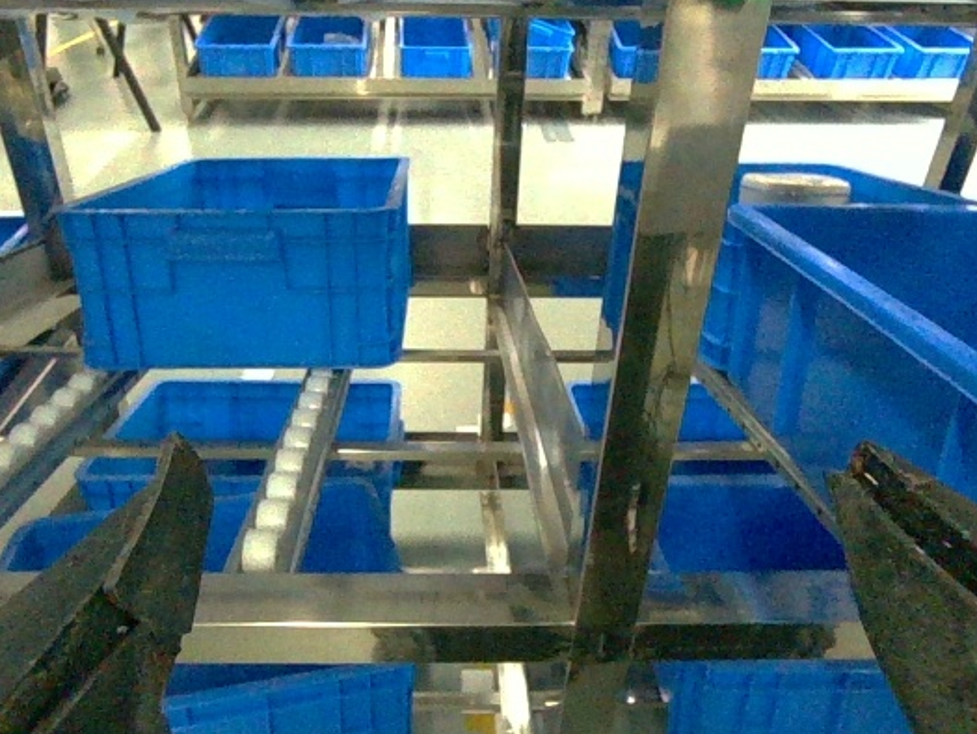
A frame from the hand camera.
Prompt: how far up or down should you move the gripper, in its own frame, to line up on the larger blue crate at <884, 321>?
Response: Down 15.7 centimetres.

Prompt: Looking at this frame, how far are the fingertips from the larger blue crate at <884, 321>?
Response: Approximately 41.4 centimetres.

